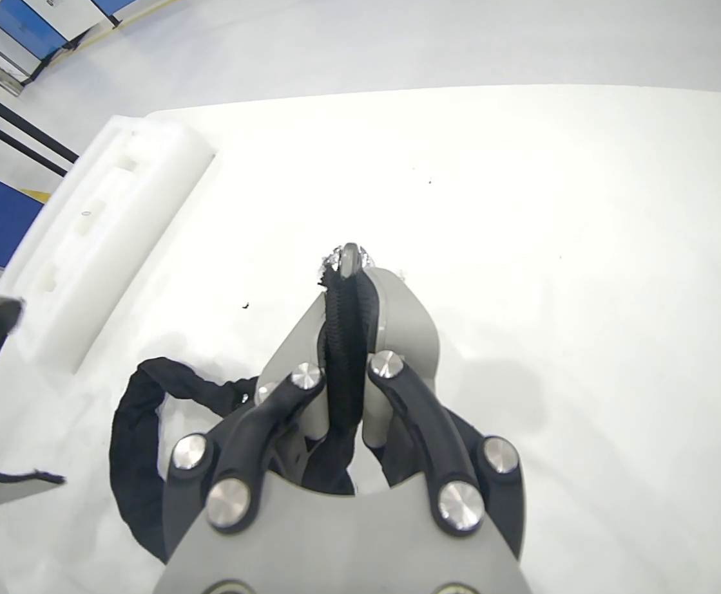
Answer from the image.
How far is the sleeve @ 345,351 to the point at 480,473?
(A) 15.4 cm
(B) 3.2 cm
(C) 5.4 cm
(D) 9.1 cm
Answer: C
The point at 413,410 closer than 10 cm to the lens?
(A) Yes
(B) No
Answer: A
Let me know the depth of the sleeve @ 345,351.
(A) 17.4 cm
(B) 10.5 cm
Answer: B
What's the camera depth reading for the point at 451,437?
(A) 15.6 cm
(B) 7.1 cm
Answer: B
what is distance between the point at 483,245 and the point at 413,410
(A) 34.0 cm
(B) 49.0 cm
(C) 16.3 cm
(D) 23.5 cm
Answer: C
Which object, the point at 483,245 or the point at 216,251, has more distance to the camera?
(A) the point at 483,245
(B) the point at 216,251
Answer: B
